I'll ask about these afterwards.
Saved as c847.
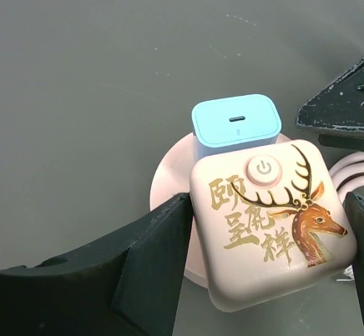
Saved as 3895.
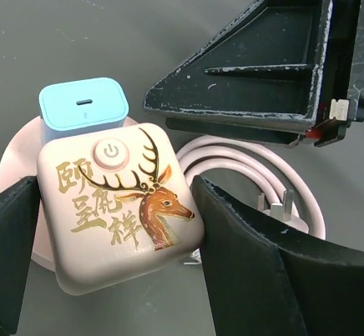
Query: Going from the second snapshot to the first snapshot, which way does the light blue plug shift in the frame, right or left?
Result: Right.
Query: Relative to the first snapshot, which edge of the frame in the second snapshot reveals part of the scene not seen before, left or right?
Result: Right.
